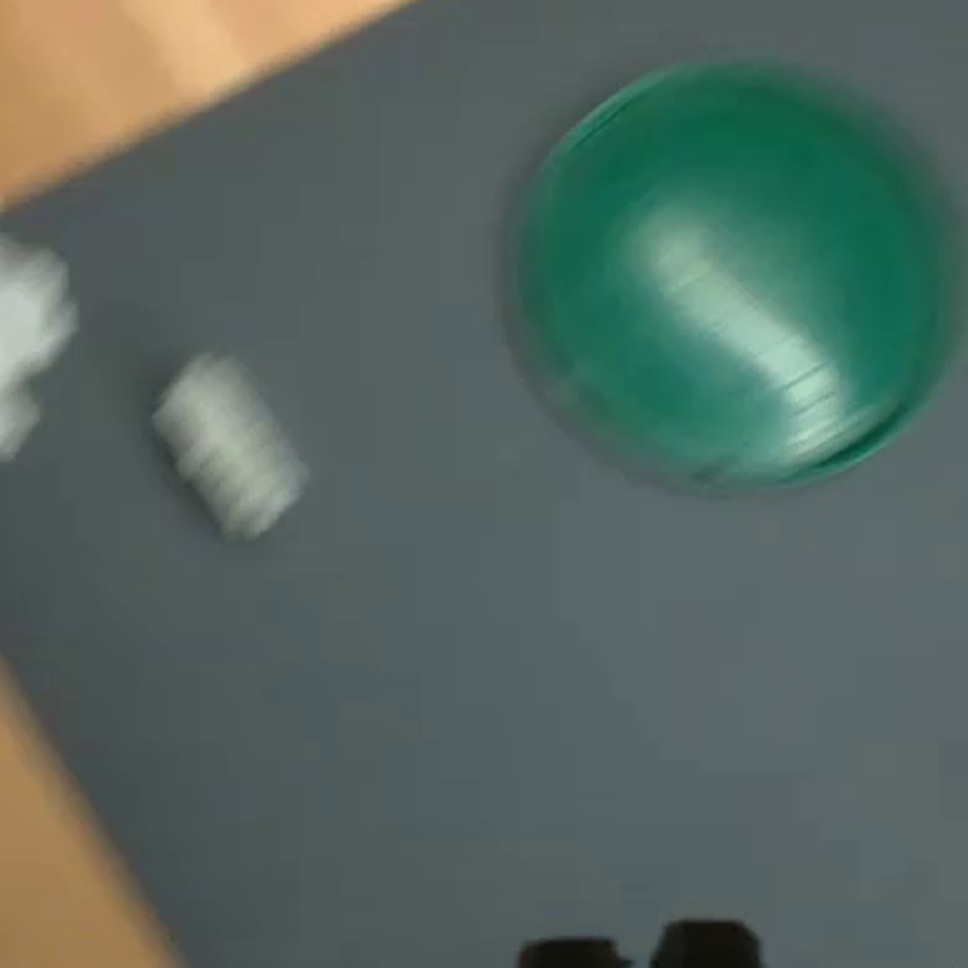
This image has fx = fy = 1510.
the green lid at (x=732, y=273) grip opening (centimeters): 9.3
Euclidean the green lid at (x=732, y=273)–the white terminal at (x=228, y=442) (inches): 4.2
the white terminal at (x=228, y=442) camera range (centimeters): 27.0
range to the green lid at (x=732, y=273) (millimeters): 305
